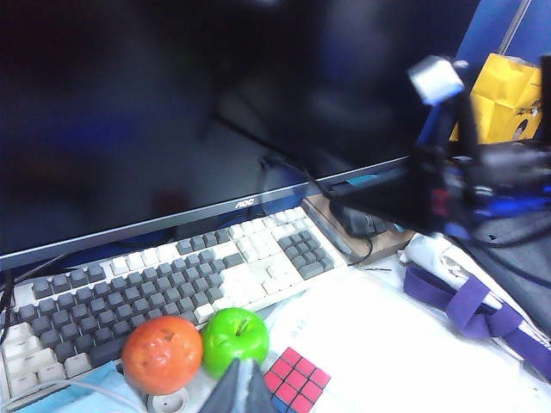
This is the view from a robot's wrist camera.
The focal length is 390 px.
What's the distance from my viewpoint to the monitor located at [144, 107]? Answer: It's roughly 30.6 centimeters from the lens.
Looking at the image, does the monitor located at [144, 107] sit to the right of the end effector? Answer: no
